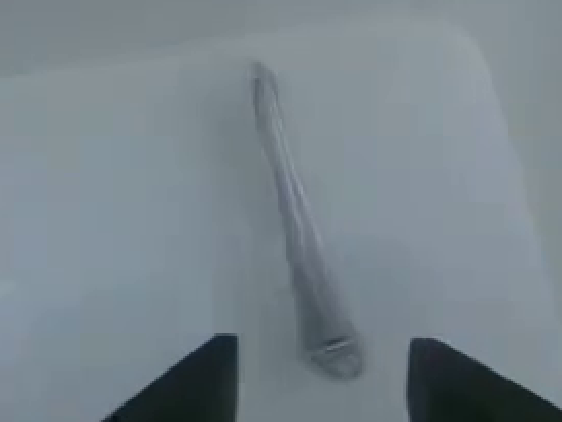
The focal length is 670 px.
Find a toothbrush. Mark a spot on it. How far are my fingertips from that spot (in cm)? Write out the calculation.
Where the fingertips would meet: pixel (339, 361), depth ≈ 10.9 cm
Toothbrush: pixel (330, 342), depth ≈ 16.8 cm
Forward = object depth − fingertip depth = 16.8 − 10.9 = 5.9 cm
Right of the fingertips ≈ 0.4 cm
Down from the fingertips ≈ 0.5 cm
Total distance = √(forward² + right² + down²) = √(5.9² + 0.4² + 0.5²) = 5.9 cm
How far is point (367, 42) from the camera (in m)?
0.184
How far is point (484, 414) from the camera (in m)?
0.076
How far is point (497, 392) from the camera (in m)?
0.083
